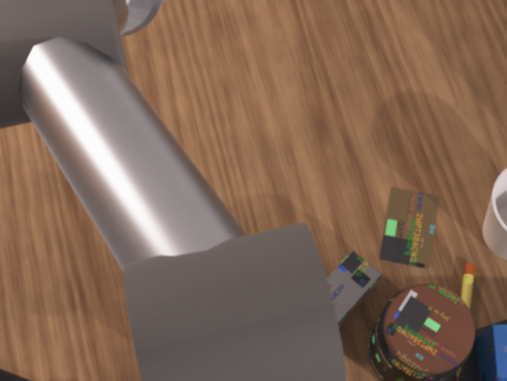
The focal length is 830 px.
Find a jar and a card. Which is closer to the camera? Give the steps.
Jar: at (421, 335), depth ≈ 75.1 cm
Card: at (409, 228), depth ≈ 91.5 cm
Comparison: 75.1 < 91.5
Closer: jar
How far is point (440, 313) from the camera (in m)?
0.757
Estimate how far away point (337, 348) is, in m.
0.356
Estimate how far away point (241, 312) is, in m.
0.352
